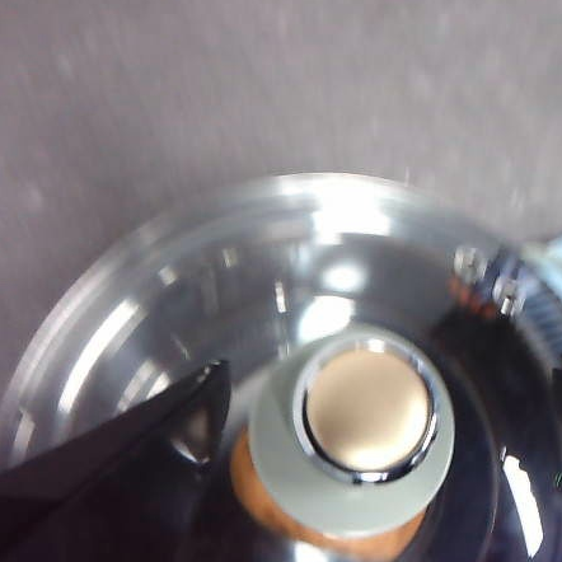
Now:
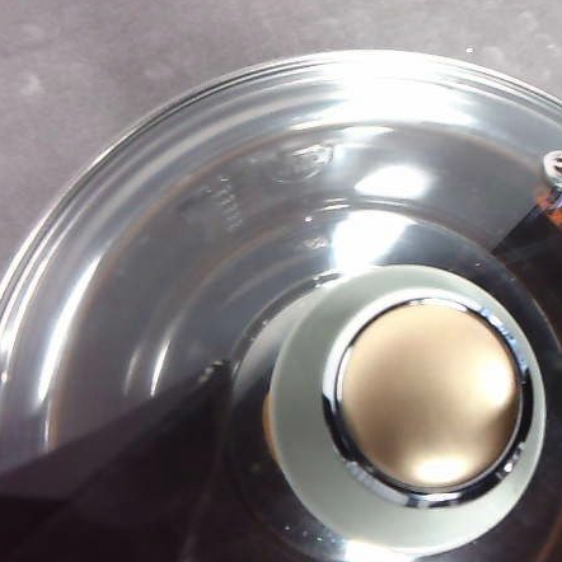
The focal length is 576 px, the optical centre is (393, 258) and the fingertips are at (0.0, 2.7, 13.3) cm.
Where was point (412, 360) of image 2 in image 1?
[354, 386]
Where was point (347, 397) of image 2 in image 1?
[312, 414]
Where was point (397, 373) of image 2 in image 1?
[345, 396]
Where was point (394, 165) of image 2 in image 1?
[346, 265]
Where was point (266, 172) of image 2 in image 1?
[247, 270]
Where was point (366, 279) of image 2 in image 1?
[323, 338]
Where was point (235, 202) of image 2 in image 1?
[222, 290]
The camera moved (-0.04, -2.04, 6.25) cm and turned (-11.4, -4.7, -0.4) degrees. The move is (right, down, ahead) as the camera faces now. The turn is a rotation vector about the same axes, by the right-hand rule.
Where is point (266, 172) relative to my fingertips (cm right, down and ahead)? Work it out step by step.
In image 1: (247, 270)
Lens distortion: small
Without the rotation = (247, 270) rotated by (11.4, 4.7, 0.4) degrees = (295, 154)
Disparity in x = 295 - 266 = 29 px
Pixels from centre = 295 - 393 = -98 px
Depth = (focal length * move right - pixels from centre * move ahead) / disparity = (576 * (-0.04) - (-98) * 6.25) / 29 = (-23.04 - (-612.5)) / 29 = 589.46 / 29 = 20.3 cm
Right of the camera = (x - centre x) * depth / focal length = (266 - 393) * 20.3 / 576 = -4.5 cm
Down from the camera = (y - centre y) * depth / focal length = (172 - 258) * 20.3 / 576 = -3.0 cm
From the fingertips = (right, down, depth) - fingertips = (-4.5, -3.0, 20.3) - (0.0, 2.7, 13.3) = (-4.5, -5.7, 7.0) cm
Between the fingers? no
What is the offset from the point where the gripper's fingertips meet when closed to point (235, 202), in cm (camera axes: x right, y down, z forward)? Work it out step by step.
In image 1: (222, 290)
Lens distortion: small
Without the rotation = (222, 290) rotated by (11.4, 4.7, 0.4) degrees = (271, 174)
Disparity in x = 271 - 235 = 36 px
Pixels from centre = 271 - 393 = -122 px
Depth = (focal length * move right - pixels from centre * move ahead) / disparity = (576 * (-0.04) - (-122) * 6.25) / 36 = (-23.04 - (-762.5)) / 36 = 739.46 / 36 = 20.5 cm
Right of the camera = (x - centre x) * depth / focal length = (235 - 393) * 20.5 / 576 = -5.6 cm
Down from the camera = (y - centre y) * depth / focal length = (202 - 258) * 20.5 / 576 = -2.0 cm
From the fingertips = (right, down, depth) - fingertips = (-5.6, -2.0, 20.5) - (0.0, 2.7, 13.3) = (-5.6, -4.7, 7.2) cm
Between the fingers? no
